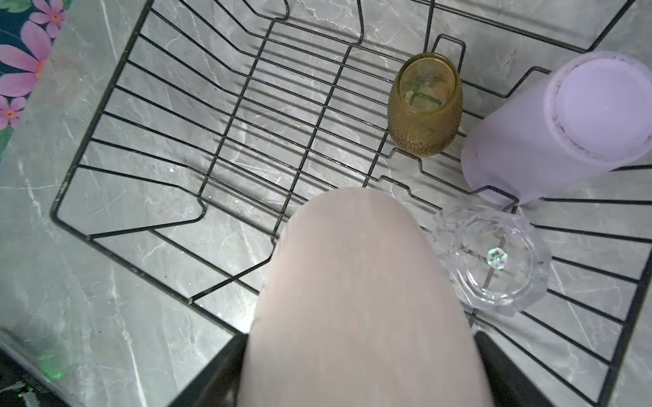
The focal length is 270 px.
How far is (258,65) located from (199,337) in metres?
0.336

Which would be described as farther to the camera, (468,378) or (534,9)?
(534,9)

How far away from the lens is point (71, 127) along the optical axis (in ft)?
1.497

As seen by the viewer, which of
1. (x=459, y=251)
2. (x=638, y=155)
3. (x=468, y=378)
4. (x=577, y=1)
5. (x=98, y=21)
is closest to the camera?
(x=468, y=378)

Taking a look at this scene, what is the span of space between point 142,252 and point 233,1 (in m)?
0.348

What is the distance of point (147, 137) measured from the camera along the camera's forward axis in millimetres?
414

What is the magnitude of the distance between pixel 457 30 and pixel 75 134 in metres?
0.558

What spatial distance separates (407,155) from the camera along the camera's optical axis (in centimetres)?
30.0

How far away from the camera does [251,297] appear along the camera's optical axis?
0.349 m

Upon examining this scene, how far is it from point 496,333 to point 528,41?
30.2cm

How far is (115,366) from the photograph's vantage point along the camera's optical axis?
1.299ft

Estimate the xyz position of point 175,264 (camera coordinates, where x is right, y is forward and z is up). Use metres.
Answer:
(-0.192, 0.383, -0.074)

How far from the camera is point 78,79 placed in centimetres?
46.0

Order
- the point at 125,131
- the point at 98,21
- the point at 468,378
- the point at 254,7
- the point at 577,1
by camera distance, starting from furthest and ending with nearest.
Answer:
the point at 98,21 → the point at 125,131 → the point at 254,7 → the point at 577,1 → the point at 468,378

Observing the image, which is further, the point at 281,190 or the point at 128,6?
the point at 128,6

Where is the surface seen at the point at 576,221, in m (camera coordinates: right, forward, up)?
(0.257, 0.250, -0.017)

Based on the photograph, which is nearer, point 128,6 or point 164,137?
point 164,137

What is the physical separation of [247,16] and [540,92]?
14.97 inches

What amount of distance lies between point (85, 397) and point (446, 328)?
52.2cm

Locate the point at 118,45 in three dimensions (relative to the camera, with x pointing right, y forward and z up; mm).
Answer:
(-312, 444, 226)

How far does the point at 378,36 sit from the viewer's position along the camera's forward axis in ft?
1.066

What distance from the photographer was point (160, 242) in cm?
39.3

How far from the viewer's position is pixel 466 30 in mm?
294
